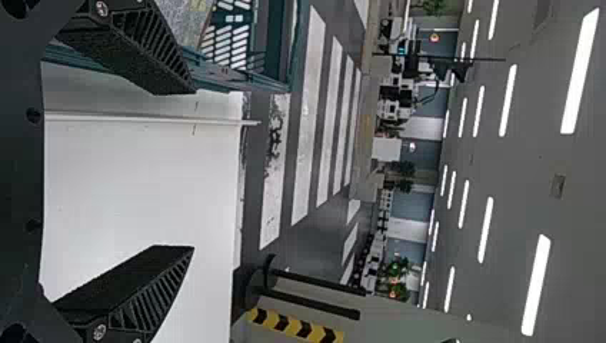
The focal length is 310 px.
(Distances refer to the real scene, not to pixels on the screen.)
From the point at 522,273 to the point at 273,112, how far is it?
3.837m

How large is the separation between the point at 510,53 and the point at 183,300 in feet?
22.804

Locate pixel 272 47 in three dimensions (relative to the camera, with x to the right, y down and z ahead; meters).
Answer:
(-0.041, -0.161, 0.407)

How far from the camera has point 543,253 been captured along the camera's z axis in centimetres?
342.7

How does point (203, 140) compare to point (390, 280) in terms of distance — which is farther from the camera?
point (390, 280)

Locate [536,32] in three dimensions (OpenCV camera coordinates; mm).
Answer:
(3419, -2024, 4495)

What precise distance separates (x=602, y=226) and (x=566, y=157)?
98.5 centimetres

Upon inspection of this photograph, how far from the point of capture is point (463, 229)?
755.8 centimetres

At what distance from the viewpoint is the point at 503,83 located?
5932mm

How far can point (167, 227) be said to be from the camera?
1.476ft

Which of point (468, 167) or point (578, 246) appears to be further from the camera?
point (468, 167)

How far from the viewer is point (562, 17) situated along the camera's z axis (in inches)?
151.74

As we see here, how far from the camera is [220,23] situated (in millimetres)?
429

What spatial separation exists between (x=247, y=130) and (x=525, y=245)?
396.6 centimetres

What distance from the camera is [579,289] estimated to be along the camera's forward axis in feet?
9.065

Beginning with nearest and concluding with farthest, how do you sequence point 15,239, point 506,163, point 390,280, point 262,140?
point 15,239 < point 262,140 < point 506,163 < point 390,280

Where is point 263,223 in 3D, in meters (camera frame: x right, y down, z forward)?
(-0.331, 0.450, 2.604)

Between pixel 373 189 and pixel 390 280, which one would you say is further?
pixel 390 280

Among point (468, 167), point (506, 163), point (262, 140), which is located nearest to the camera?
point (262, 140)

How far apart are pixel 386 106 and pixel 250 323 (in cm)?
738.3

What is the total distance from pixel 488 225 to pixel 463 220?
215.2 cm

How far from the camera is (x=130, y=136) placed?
0.370 metres

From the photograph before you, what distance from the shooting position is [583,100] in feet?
10.176
